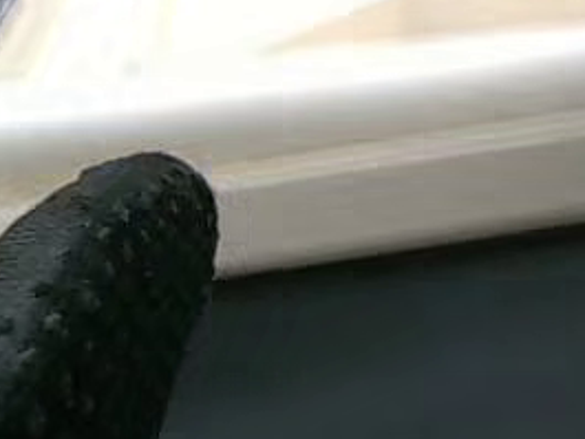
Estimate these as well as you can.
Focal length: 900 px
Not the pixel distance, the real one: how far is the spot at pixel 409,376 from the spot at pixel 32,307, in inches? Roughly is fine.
6 in
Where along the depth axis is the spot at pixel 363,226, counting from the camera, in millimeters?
243 mm
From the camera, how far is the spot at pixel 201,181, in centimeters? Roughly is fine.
10 cm
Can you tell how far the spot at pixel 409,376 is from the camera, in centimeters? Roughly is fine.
22 cm
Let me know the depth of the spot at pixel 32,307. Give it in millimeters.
71 mm
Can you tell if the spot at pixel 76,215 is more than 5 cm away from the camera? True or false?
true
